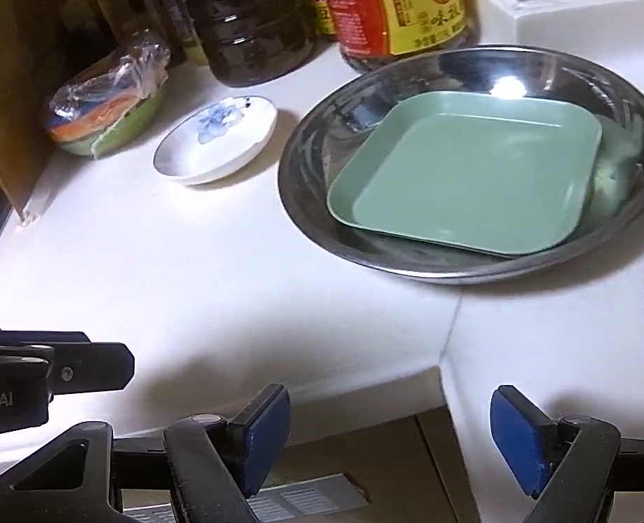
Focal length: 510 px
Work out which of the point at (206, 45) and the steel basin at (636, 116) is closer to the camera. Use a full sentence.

Looking at the point at (206, 45) and the steel basin at (636, 116), what sits nearer the lens is the steel basin at (636, 116).

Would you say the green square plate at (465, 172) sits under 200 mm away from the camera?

No

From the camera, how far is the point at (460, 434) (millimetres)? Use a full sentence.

The point at (460, 434) lies at roughly 195 mm from the camera.

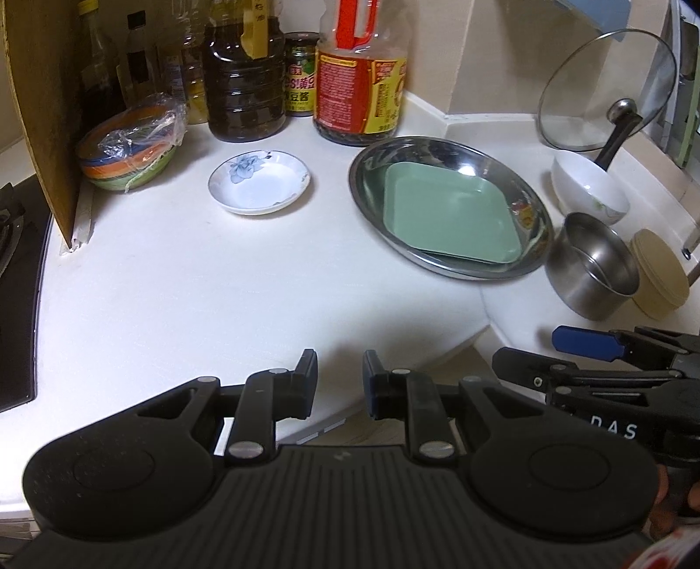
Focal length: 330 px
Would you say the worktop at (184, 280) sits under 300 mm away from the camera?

Yes

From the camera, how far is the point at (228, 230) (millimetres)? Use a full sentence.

The point at (228, 230) lies at roughly 294 mm from the camera.

